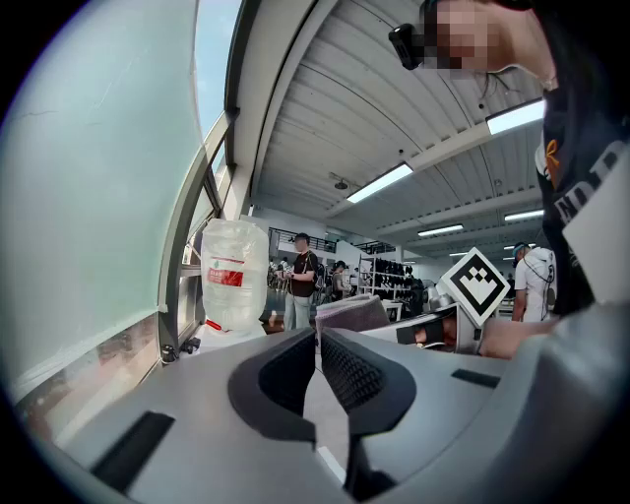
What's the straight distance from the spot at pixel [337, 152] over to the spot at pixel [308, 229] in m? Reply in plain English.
The estimated distance from the spot at pixel [308, 229] to the spot at pixel [337, 152] is 2.73 m.

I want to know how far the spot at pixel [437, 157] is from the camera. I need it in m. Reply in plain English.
Looking through the camera, the spot at pixel [437, 157] is about 1.30 m away.

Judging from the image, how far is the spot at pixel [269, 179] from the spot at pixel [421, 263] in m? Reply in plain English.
The spot at pixel [269, 179] and the spot at pixel [421, 263] sit about 4.98 m from each other.

